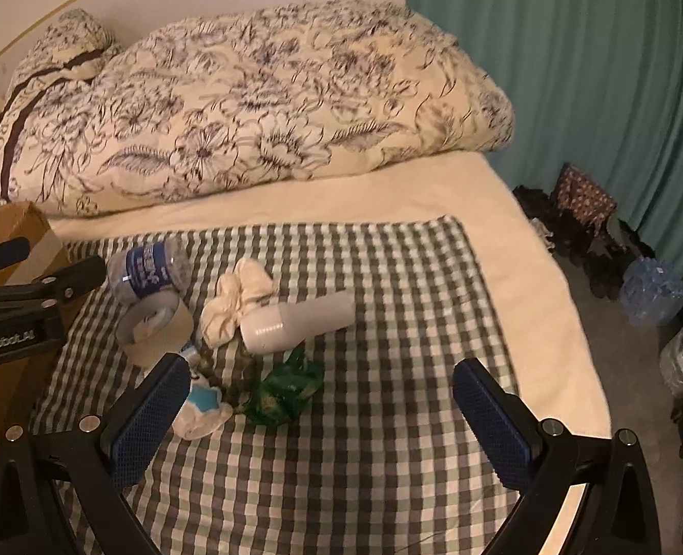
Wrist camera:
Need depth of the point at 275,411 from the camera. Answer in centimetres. 21 cm.
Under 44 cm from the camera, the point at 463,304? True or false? True.
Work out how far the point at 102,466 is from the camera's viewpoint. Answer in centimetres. 5 cm.
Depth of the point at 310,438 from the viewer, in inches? 9 in.
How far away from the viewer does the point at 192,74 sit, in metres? 0.44 m.
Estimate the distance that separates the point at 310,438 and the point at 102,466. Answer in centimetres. 20 cm.
